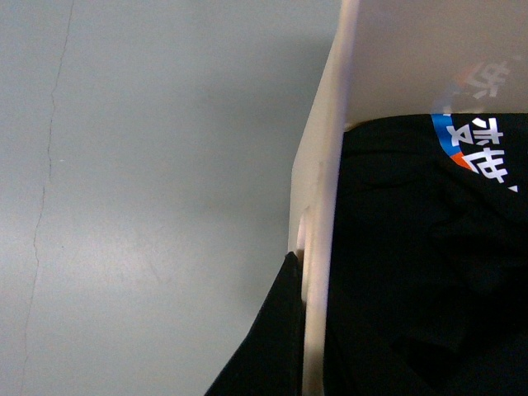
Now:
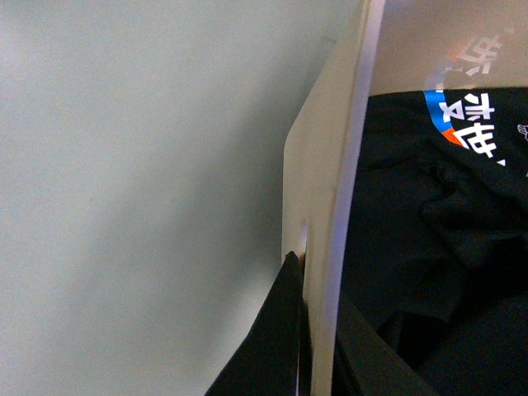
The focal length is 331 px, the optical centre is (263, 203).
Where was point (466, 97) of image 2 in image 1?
[474, 121]
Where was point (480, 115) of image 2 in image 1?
[489, 140]
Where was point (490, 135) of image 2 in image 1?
[500, 161]
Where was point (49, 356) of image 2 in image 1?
[35, 382]
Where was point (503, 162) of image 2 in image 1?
[515, 188]
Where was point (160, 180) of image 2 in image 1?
[155, 200]
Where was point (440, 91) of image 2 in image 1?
[448, 115]
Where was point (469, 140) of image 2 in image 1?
[479, 165]
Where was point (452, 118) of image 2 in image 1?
[461, 142]
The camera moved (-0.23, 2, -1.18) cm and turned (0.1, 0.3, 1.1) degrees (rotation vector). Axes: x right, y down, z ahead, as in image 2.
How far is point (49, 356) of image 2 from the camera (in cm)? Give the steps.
Same point in image 1: (35, 382)
Lens distortion: small
Corrected for the turn = (35, 382) rotated by (-0.1, -0.3, -1.1) degrees = (36, 388)
Shift in y = 388 - 356 = 32 px
Pixels from centre = 388 - 203 = 185 px
Depth = (focal length × move down - pixels from centre × move ahead) / shift = (331 × 2 - 185 × (-1.18)) / 32 = (662 - (-218.3)) / 32 = 880.3 / 32 = 27.5 cm
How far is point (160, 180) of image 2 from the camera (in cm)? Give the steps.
Same point in image 1: (155, 200)
Lens distortion: small
Corrected for the turn = (155, 200) rotated by (-0.1, -0.3, -1.1) degrees = (153, 203)
Shift in y = 203 - 180 = 23 px
Pixels from centre = 203 - 203 = 0 px
Depth = (focal length × move down - pixels from centre × move ahead) / shift = (331 × 2 - 0 × (-1.18)) / 23 = (662 - 0) / 23 = 662 / 23 = 28.8 cm
